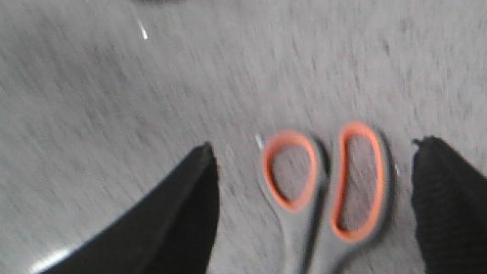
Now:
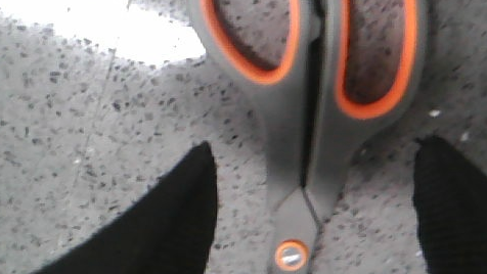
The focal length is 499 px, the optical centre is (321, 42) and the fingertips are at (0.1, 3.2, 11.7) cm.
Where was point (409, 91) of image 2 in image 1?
[377, 225]
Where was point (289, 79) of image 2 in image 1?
[304, 208]
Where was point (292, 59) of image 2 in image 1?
[307, 195]
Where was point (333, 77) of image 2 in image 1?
[331, 210]
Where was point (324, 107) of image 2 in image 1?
[323, 231]
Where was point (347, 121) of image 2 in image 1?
[337, 241]
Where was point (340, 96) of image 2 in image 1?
[334, 223]
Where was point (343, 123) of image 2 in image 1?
[334, 242]
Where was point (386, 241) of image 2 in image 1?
out of view
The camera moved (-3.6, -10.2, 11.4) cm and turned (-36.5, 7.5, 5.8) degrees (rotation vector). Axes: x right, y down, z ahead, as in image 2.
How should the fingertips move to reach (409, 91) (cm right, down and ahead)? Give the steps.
Match in image 1: (377, 225)
Lens distortion: small
Corrected for the turn = (377, 225) rotated by (36.5, -7.5, -5.8) degrees = (310, -108)
Disparity in y = -108 - 91 = -199 px
Pixels from centre = -108 - 42 = -150 px
Depth = (focal length × move down - pixels from centre × move ahead) / disparity = (499 × (-10.2) - (-150) × 11.4) / (-199) = (-5089.8 - (-1710)) / (-199) = -3379.8 / (-199) = 17.0 cm
Right of the camera = (x - centre x) × depth / focal length = (409 - 321) × 17.0 / 499 = 3.0 cm
Down from the camera = (y - centre y) × depth / focal length = (91 - 42) × 17.0 / 499 = 1.7 cm
From the fingertips = (right, down, depth) - fingertips = (3.0, 1.7, 17.0) - (0.1, 3.2, 11.7) = (2.9, -1.5, 5.3) cm
Is that point where the fingertips would close? no
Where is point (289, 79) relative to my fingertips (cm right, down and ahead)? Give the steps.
Match in image 1: (304, 208)
Lens distortion: small
Corrected for the turn = (304, 208) rotated by (36.5, -7.5, -5.8) degrees = (236, -117)
Disparity in y = -117 - 79 = -196 px
Pixels from centre = -117 - 42 = -159 px
Depth = (focal length × move down - pixels from centre × move ahead) / disparity = (499 × (-10.2) - (-159) × 11.4) / (-196) = (-5089.8 - (-1812.6)) / (-196) = -3277.2 / (-196) = 16.7 cm
Right of the camera = (x - centre x) × depth / focal length = (289 - 321) × 16.7 / 499 = -1.1 cm
Down from the camera = (y - centre y) × depth / focal length = (79 - 42) × 16.7 / 499 = 1.2 cm
From the fingertips = (right, down, depth) - fingertips = (-1.1, 1.2, 16.7) - (0.1, 3.2, 11.7) = (-1.2, -2.0, 5.0) cm
Is that point where the fingertips would close? no
